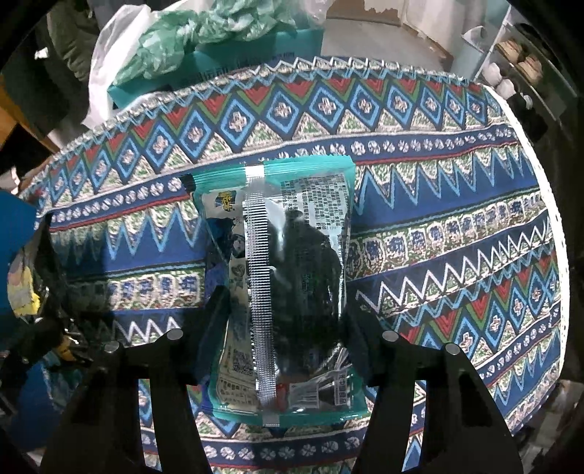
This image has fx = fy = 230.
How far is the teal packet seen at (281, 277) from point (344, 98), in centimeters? 15.8 cm
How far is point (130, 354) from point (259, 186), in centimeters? 9.6 cm
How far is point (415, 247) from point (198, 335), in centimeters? 14.5 cm
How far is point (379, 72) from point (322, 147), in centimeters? 11.2 cm
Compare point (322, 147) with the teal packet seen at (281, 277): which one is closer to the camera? the teal packet seen at (281, 277)
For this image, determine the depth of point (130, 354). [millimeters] 62 mm
